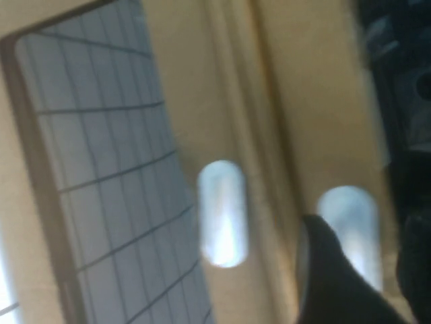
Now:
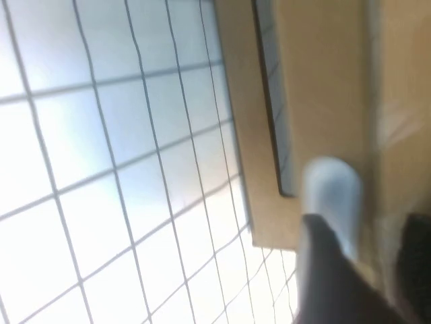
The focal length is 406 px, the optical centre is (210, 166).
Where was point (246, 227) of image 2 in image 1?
out of view
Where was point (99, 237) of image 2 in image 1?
out of view
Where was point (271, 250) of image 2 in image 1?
out of view
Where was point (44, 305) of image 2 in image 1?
out of view
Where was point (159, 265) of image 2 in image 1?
out of view
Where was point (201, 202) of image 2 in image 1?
out of view
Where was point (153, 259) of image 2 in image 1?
out of view
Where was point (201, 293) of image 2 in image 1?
out of view
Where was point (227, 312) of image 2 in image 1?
out of view
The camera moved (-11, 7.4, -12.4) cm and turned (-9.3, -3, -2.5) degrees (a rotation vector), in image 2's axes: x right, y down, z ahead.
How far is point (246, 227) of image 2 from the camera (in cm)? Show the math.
In image 1: out of view, so can't triangulate
Estimated depth ≈ 36.3 cm
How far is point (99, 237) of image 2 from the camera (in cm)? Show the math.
In image 1: out of view, so can't triangulate
Estimated depth ≈ 22.3 cm
